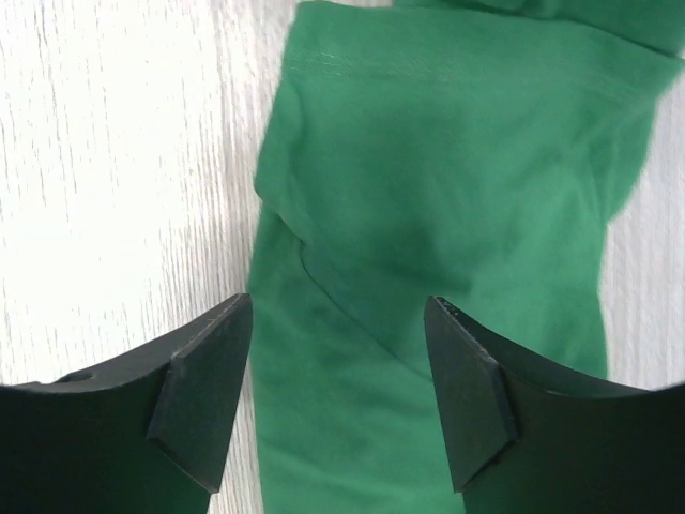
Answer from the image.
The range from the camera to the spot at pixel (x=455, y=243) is 18.9 centimetres.
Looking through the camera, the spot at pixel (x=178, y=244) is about 17.9 centimetres away.
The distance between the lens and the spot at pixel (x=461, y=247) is 19.1 centimetres.
